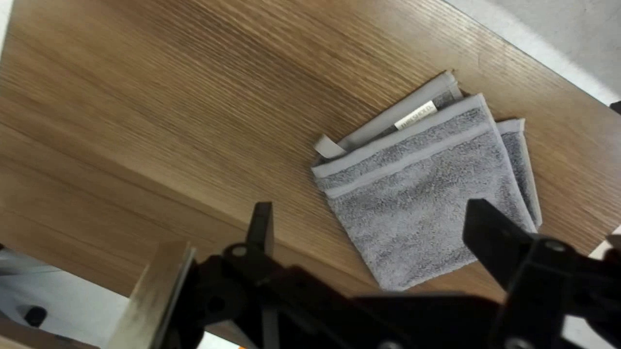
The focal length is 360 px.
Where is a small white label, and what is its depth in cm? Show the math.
Position in the image: (416, 115)
Opposite edges: (394, 125), (435, 105)
Apparent size = √((435 − 394)² + (125 − 105)²) = 46 px
Physical size ≈ 4.1 cm
Distance = focal length × physical size ÷ apparent size = 360 × 4.1 ÷ 46 = 32.1 cm
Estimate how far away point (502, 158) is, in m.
0.347
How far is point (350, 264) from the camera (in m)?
0.417
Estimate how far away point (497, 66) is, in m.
0.327
